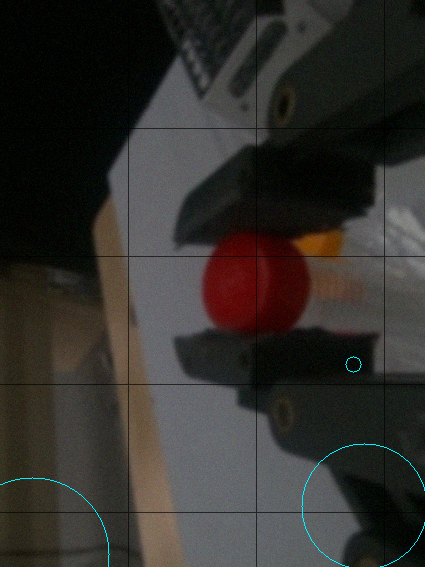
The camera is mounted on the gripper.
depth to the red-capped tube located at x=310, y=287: 9.8 cm
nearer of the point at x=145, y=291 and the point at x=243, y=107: the point at x=243, y=107
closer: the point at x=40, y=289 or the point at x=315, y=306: the point at x=315, y=306
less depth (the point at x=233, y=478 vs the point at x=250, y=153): the point at x=250, y=153
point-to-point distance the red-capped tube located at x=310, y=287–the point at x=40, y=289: 193.4 cm
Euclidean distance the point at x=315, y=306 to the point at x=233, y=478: 30.7 cm
